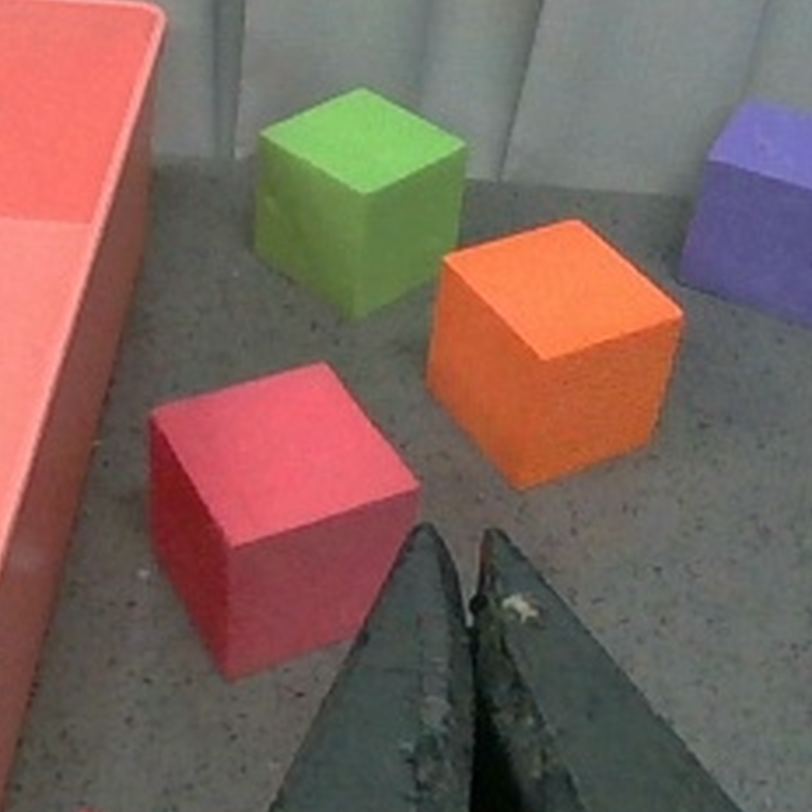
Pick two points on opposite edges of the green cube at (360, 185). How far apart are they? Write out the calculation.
Real size: about 8.2 cm
Endpoints: (299, 278), (410, 112)
Size in pixels = sqrt((410 - 299)^2 + (278 - 112)^2) = 200 px
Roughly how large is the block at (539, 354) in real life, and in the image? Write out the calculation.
Real size: about 9.7 cm
Endpoints: (433, 387), (685, 311)
Size in pixels = sqrt((685 - 433)^2 + (387 - 311)^2) = 263 px
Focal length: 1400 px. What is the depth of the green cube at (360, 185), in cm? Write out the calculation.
Distance = focal length * real size / size in pixels = 1400 * 8.2 / 200 = 57.4 cm
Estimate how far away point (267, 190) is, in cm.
57.7
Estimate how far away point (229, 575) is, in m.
0.39
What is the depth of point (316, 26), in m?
0.61
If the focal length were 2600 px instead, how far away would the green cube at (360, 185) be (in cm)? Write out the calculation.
Distance = focal length * real size / size in pixels = 2600 * 8.2 / 200 = 106.6 cm
